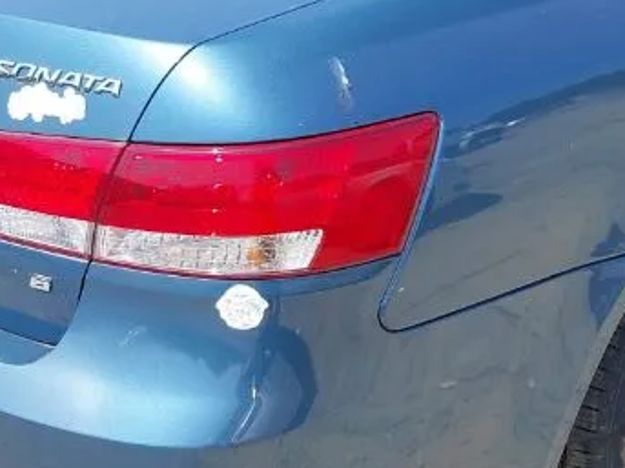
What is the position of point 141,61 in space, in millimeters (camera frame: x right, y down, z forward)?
(-229, -235, 1703)

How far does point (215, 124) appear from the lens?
1660 millimetres

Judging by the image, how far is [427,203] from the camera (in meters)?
1.77

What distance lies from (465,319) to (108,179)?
563mm

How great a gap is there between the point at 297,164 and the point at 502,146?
13.8 inches

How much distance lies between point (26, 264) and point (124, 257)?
0.18 m

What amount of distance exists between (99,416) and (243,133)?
44 centimetres

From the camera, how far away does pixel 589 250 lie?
203 centimetres

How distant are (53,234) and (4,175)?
0.11 m

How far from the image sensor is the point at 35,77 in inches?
69.6

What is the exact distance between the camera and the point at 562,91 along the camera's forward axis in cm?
194

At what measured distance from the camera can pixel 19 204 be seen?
1817mm

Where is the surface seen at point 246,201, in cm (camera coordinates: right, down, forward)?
(-9, -4, 167)

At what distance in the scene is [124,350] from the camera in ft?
5.80

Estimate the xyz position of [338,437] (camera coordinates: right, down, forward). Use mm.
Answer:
(38, 287, 1794)

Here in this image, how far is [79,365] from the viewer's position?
180cm

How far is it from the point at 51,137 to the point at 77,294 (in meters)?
0.22

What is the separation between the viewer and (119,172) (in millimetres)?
1705
